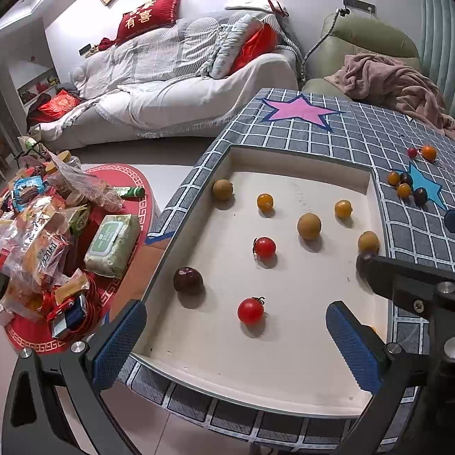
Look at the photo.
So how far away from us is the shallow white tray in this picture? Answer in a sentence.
The shallow white tray appears at a camera distance of 15.6 centimetres.
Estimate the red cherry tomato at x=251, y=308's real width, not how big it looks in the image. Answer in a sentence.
The red cherry tomato at x=251, y=308 is roughly 2.2 centimetres across.
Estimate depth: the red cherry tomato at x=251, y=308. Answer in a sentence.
In this image, the depth of the red cherry tomato at x=251, y=308 is roughly 16.9 centimetres.
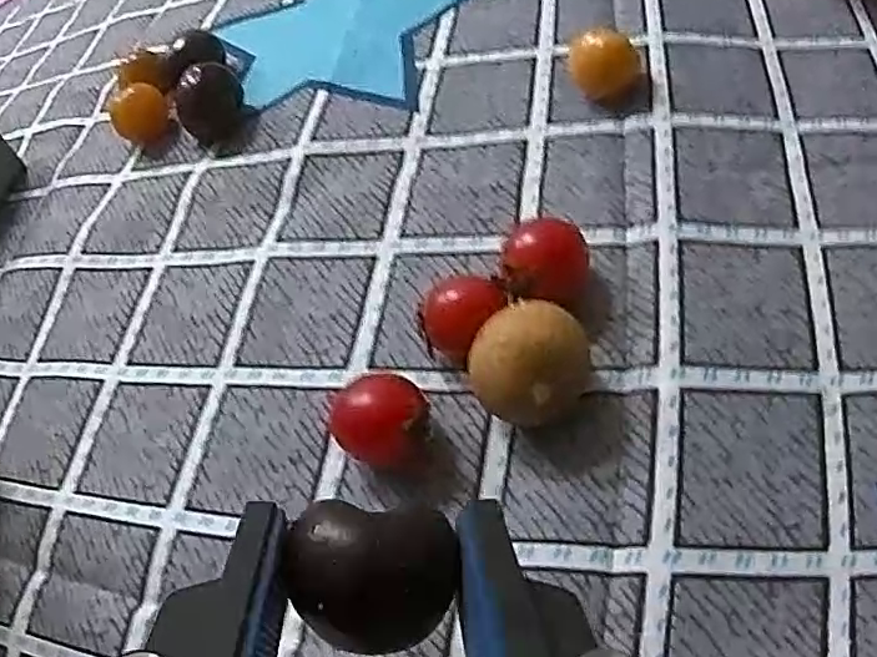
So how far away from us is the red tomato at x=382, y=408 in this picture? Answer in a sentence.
The red tomato at x=382, y=408 appears at a camera distance of 16.6 centimetres.
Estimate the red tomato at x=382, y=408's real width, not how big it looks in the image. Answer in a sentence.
The red tomato at x=382, y=408 is roughly 2.2 centimetres across.
